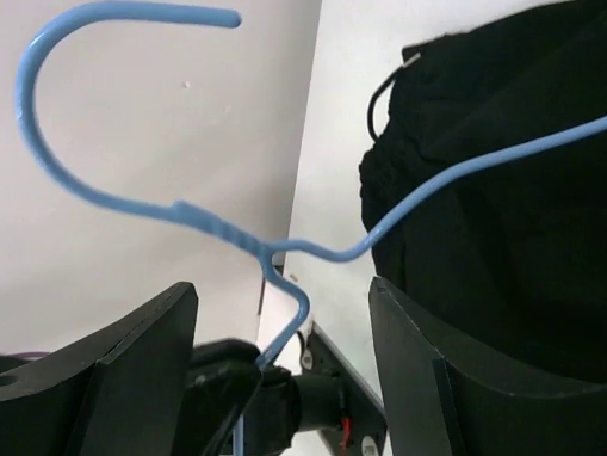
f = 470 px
Prompt: How far from the camera would you say the spot at (198, 203) is?
Response: 736 mm, roughly.

Prompt: What is the Euclidean distance between the spot at (240, 78) and the spot at (59, 202)?
Response: Looks like 316 mm.

Prompt: Quick one: how much further out is the spot at (59, 202) than the spot at (138, 387)?
Response: 564 mm behind.

Prompt: What depth does the camera see the spot at (516, 387) at?
Response: I'd say 64 mm.

Prompt: Estimate the distance from the camera to the spot at (240, 78).
Response: Looks like 700 mm.

